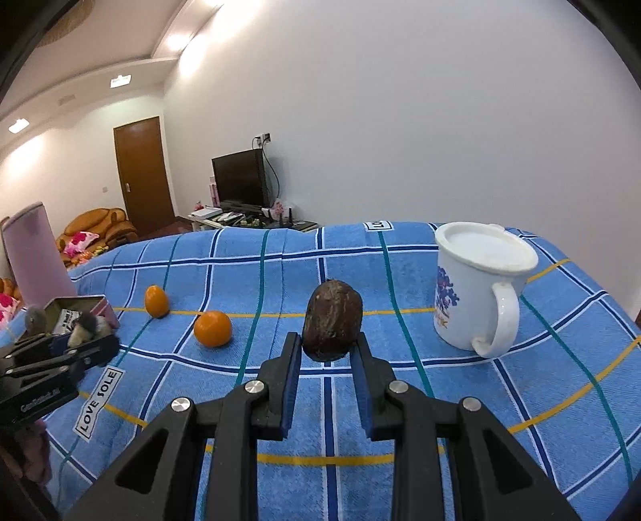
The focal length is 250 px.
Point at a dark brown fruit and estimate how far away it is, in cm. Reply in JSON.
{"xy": [335, 306], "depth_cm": 10.5}
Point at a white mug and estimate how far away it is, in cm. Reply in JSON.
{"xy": [486, 265], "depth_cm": 14.8}
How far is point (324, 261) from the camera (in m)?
0.296
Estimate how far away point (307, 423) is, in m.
0.154
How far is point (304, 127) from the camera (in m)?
1.363
